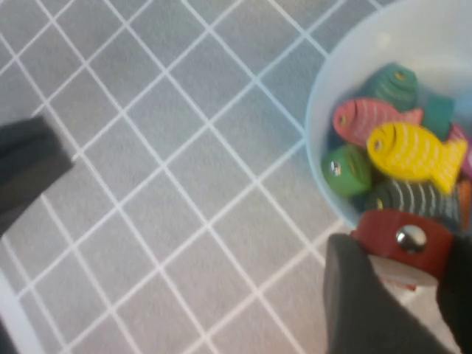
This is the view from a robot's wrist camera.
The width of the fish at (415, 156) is 2.5 cm.
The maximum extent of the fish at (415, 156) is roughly 4.2 cm.
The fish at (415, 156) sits 19.6 cm from the camera.
